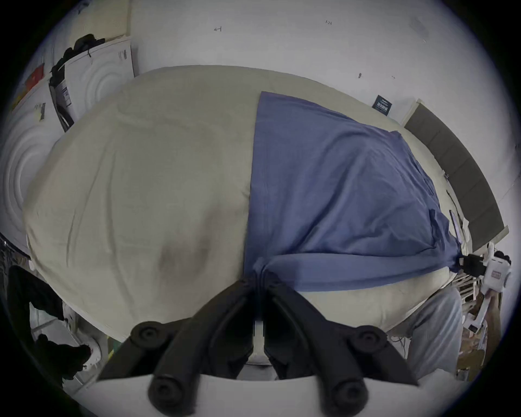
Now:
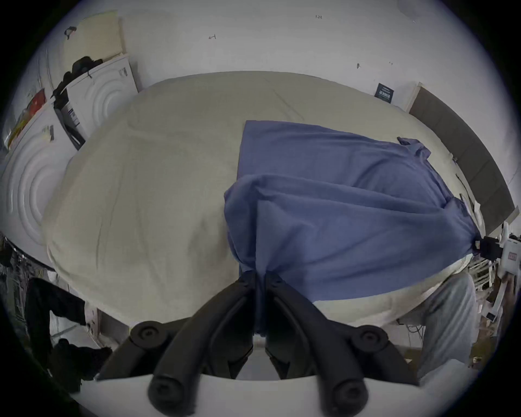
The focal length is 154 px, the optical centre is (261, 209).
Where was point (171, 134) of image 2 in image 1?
[157, 121]
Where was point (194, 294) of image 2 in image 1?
[164, 307]
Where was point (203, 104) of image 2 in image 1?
[196, 93]
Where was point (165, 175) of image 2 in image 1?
[143, 164]
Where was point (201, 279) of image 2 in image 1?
[173, 291]
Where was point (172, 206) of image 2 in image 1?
[146, 200]
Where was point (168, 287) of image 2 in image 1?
[137, 296]
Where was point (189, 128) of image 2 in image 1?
[177, 116]
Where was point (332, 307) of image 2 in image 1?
hidden
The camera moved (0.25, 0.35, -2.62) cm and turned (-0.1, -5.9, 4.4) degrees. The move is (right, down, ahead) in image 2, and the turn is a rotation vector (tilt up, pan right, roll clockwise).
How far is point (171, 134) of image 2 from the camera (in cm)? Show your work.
Match in image 1: (157, 121)
Lens distortion: too large to triangulate
Depth ≈ 26.5 cm
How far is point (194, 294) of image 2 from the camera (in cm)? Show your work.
Match in image 1: (164, 307)
Lens distortion: too large to triangulate
Depth ≈ 13.2 cm
